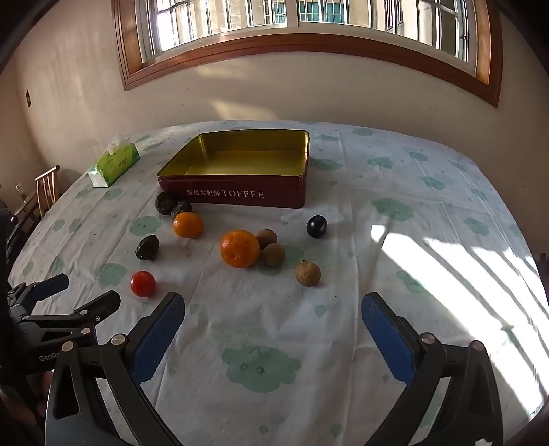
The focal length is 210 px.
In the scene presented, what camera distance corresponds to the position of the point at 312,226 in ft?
0.804

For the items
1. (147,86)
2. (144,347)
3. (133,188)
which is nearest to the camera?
(144,347)

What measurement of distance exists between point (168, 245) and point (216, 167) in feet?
0.643

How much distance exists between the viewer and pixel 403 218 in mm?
266

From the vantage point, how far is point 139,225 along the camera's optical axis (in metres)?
0.293

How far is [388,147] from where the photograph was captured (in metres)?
0.425

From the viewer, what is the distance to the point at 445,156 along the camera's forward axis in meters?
0.419

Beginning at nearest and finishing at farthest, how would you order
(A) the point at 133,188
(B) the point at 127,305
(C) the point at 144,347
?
(C) the point at 144,347
(B) the point at 127,305
(A) the point at 133,188

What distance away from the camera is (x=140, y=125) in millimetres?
783

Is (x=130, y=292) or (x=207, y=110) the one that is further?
(x=207, y=110)

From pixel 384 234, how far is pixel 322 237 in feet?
0.277

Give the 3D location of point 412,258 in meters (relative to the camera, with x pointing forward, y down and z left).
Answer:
(0.219, 0.032, -0.171)

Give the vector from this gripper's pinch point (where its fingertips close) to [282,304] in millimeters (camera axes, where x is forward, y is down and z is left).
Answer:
(69, 33, -8)

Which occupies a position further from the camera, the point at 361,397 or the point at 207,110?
the point at 207,110

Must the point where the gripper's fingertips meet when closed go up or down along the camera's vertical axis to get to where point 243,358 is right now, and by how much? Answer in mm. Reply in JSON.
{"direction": "down", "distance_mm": 75}

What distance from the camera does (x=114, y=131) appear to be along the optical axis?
822mm

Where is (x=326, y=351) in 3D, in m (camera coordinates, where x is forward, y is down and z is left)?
(0.161, 0.104, -0.046)

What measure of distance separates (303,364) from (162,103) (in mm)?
988

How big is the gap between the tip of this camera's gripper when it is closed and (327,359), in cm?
9.0

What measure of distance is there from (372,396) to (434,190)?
362 mm

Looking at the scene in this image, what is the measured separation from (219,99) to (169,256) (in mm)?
664

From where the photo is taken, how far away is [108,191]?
385 mm

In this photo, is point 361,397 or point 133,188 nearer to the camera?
point 361,397

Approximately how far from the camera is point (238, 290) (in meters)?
0.212

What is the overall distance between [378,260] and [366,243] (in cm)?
2.8

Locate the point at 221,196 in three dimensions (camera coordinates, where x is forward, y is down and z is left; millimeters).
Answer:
(297, -53, 75)

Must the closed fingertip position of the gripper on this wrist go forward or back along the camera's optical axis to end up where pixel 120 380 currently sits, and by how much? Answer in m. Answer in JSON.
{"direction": "back", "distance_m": 0.089}
